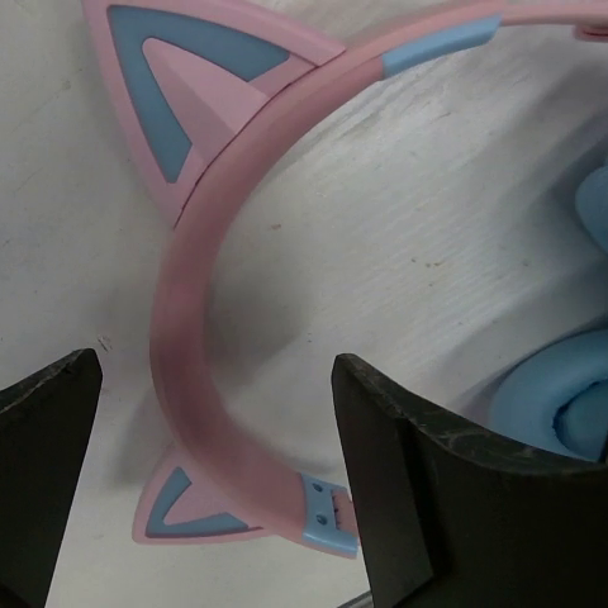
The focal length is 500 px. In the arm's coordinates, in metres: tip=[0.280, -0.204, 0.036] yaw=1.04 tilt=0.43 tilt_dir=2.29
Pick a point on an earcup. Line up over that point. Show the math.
Earcup: at (583, 380)
Spot straight below the gripper: (207, 333)
Gap right in the picture ≈ 0.132 m
Gap up in the picture ≈ -0.020 m
Picture right, in the arm's axes = (cos(yaw), sin(yaw)) = (cos(1.04), sin(1.04)) = (0.506, 0.862)
Picture up, in the arm's axes = (-sin(yaw), cos(yaw)) = (-0.862, 0.506)
Move = gap right × picture right + gap up × picture up = 0.132 × (0.506, 0.862) + (-0.020) × (-0.862, 0.506) = (0.084, 0.104) m
Target = tip + move = (0.280, -0.204) + (0.084, 0.104) = (0.364, -0.100) m
Distance to move = √(0.084² + 0.104²) = 0.134 m
Lined up already (within 0.02 m)? 0.134 ≥ 0.02, so no
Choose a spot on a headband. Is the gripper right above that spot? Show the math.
Headband: at (196, 317)
Spot straight below the gripper: (207, 333)
Gap right in the picture ≈ -0.004 m
Gap up in the picture ≈ 0.017 m
Picture right, in the arm's axes = (cos(yaw), sin(yaw)) = (cos(1.04), sin(1.04)) = (0.506, 0.862)
Picture up, in the arm's axes = (-sin(yaw), cos(yaw)) = (-0.862, 0.506)
Move = gap right × picture right + gap up × picture up = -0.004 × (0.506, 0.862) + 0.017 × (-0.862, 0.506) = (-0.017, 0.005) m
Target = tip + move = (0.280, -0.204) + (-0.017, 0.005) = (0.263, -0.199) m
Distance to move = √((-0.017)² + 0.005²) = 0.018 m
Lined up (within 0.02 m)? 0.018 < 0.02, so yes
